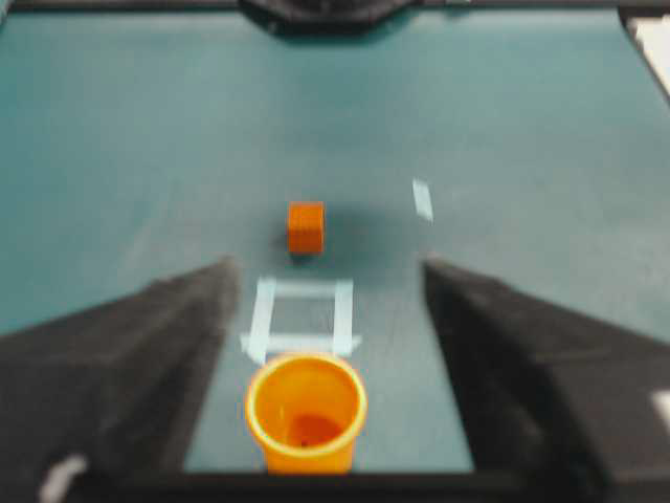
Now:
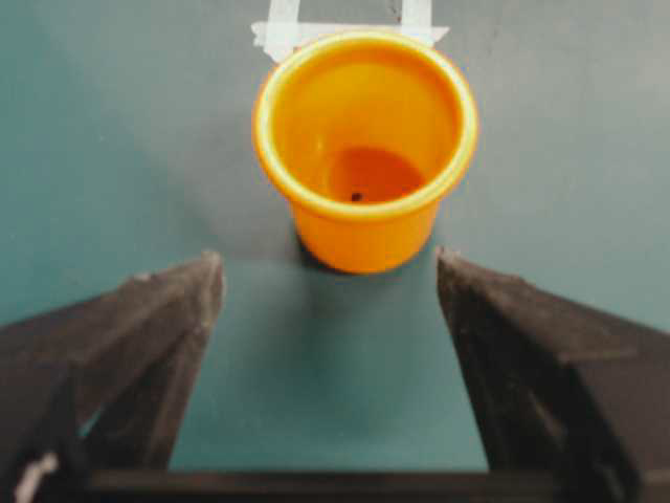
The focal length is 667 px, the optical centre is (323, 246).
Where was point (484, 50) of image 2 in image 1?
[383, 352]
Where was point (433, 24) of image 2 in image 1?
[353, 334]
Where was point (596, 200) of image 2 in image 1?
[451, 446]
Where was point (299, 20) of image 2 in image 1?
[270, 334]
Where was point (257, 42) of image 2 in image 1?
[243, 348]
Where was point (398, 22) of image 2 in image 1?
[331, 333]
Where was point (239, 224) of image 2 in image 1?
[232, 466]
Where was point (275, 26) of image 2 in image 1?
[255, 338]
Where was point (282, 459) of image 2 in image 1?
out of view
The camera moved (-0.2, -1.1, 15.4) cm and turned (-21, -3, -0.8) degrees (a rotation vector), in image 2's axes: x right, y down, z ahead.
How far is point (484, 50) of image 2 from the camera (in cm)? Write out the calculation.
In image 1: (383, 352)
Lens distortion: small
Corrected for the turn = (383, 352) rotated by (21, 3, 0.8) degrees = (420, 106)
Shift in x = 420 − 484 = -64 px
Pixels from centre = 420 − 323 = 97 px
Depth = (focal length × move right − pixels from centre × move ahead) / shift = (667 × (-0.2) − 97 × 15.4) / (-64) = (-133.4 − 1493.8) / (-64) = -1627.2 / (-64) = 25.4 cm
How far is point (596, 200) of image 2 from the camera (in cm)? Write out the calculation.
In image 1: (451, 446)
Lens distortion: small
Corrected for the turn = (451, 446) rotated by (21, 3, 0.8) degrees = (481, 198)
Shift in x = 481 − 596 = -115 px
Pixels from centre = 481 − 323 = 158 px
Depth = (focal length × move right − pixels from centre × move ahead) / shift = (667 × (-0.2) − 158 × 15.4) / (-115) = (-133.4 − 2433.2) / (-115) = -2566.6 / (-115) = 22.3 cm
